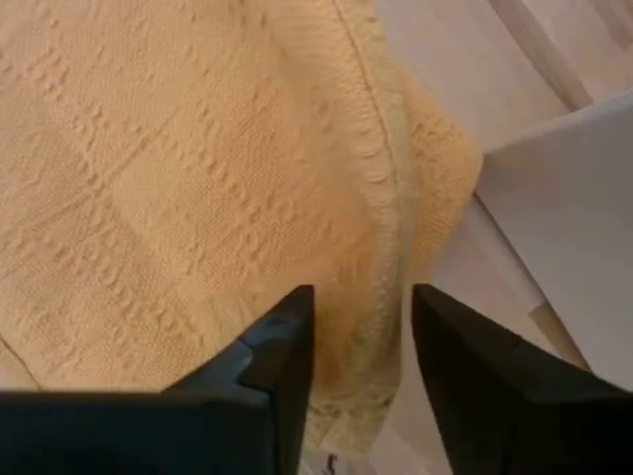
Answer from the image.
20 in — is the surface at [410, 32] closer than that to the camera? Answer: Yep.
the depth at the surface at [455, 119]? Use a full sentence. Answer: The photo places the surface at [455, 119] at a depth of 8.2 in.
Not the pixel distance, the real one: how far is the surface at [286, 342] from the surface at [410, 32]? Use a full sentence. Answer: The distance separating the surface at [286, 342] and the surface at [410, 32] is roughly 7.3 in.
